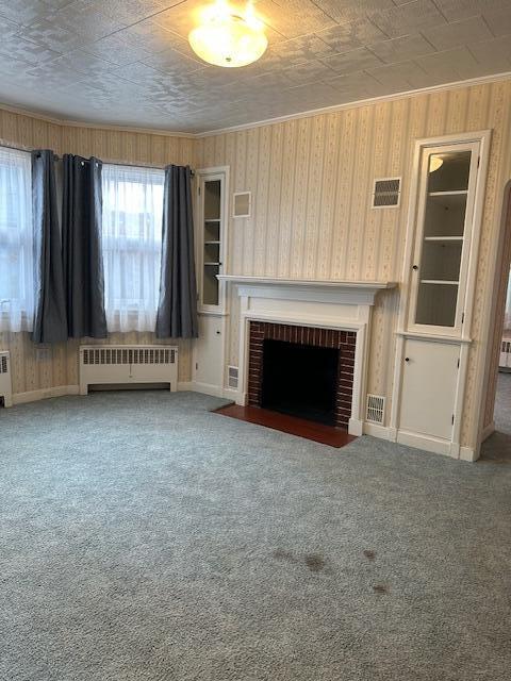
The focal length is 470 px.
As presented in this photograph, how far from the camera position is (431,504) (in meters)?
2.80

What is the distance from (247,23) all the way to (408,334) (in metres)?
2.38

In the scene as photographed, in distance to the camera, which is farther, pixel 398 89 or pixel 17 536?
pixel 398 89

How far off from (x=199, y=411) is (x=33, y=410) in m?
1.53

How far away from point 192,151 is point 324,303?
225 centimetres

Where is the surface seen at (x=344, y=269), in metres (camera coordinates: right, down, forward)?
(0.76, -0.61, 4.04)

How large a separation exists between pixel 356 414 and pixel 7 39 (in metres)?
3.63

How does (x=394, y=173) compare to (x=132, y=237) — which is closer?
(x=394, y=173)

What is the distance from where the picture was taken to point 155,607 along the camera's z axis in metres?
1.87

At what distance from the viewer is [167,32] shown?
2.71m

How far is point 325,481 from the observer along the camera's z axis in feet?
10.0

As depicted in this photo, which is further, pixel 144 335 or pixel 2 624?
pixel 144 335

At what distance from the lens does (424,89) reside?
3459 mm

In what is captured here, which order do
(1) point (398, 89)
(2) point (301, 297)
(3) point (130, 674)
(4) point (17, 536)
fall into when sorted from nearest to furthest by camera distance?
(3) point (130, 674), (4) point (17, 536), (1) point (398, 89), (2) point (301, 297)

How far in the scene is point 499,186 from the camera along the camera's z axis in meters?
3.26

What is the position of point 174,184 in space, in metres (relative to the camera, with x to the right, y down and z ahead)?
(-0.83, -1.59, 4.79)

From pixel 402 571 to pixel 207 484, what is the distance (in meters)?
1.27

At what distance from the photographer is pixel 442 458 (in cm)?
355

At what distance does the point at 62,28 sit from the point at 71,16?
18 cm

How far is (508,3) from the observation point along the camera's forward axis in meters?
2.32

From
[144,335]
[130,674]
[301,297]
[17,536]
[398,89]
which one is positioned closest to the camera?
[130,674]

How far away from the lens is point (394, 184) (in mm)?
3719

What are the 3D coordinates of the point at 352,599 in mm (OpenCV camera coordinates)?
(406, 1080, 1958)
